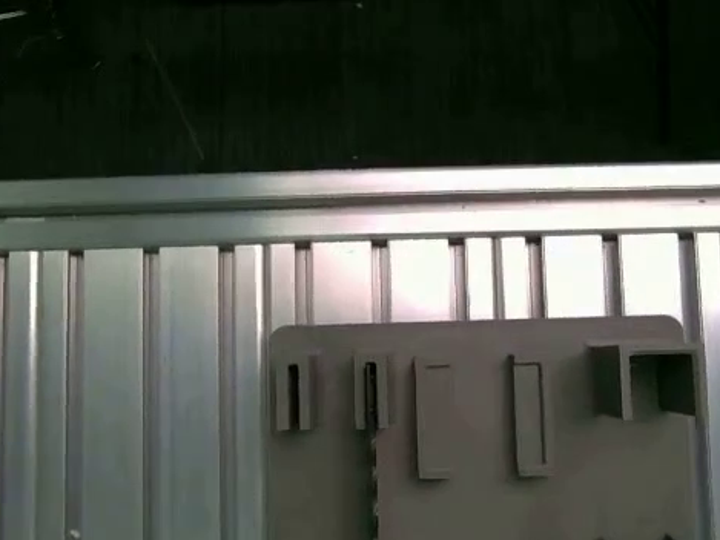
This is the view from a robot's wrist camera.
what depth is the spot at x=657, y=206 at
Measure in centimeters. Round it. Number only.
31
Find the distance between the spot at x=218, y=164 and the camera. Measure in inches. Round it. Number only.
44
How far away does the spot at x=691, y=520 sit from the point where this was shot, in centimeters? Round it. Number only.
28
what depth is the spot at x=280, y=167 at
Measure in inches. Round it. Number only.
44
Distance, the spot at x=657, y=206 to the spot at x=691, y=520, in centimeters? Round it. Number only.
16
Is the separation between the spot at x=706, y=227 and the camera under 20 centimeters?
no
